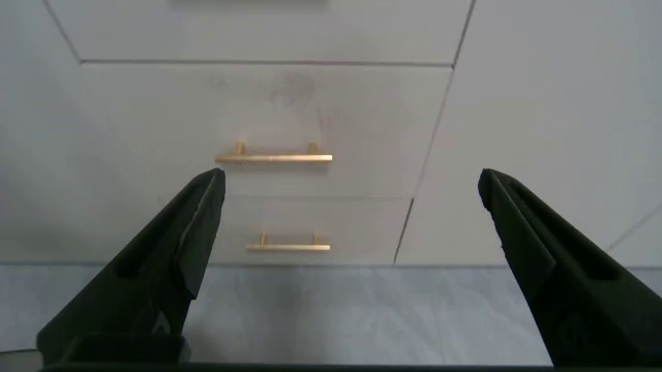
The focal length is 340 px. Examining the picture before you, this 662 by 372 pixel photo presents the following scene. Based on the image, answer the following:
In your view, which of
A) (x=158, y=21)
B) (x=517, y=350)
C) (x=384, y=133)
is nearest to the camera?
(x=158, y=21)

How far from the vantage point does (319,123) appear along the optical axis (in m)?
0.475

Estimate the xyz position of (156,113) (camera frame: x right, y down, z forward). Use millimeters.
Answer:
(-228, -97, 446)

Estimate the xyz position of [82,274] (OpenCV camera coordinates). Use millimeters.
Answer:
(-595, 215, 810)

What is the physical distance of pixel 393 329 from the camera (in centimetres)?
73.1

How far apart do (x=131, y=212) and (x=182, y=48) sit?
37.3 centimetres

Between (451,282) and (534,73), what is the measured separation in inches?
21.07

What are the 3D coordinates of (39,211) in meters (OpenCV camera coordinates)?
(-0.528, 0.047, 0.613)

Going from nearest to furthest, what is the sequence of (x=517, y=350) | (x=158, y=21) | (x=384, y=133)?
(x=158, y=21) → (x=384, y=133) → (x=517, y=350)

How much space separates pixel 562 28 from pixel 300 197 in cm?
43.8

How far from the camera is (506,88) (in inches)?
16.88

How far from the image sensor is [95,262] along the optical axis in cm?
79.3

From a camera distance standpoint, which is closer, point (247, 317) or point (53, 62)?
point (53, 62)

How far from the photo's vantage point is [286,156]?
0.493m

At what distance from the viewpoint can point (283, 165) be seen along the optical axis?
538mm

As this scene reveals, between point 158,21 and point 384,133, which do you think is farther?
point 384,133

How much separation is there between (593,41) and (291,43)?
0.347m

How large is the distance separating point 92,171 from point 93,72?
0.198 meters

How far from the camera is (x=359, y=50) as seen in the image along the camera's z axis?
1.284 feet

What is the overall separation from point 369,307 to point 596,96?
0.572m

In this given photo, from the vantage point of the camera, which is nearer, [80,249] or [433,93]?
[433,93]

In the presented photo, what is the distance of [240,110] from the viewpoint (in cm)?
45.1

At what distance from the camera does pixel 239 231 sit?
0.685m
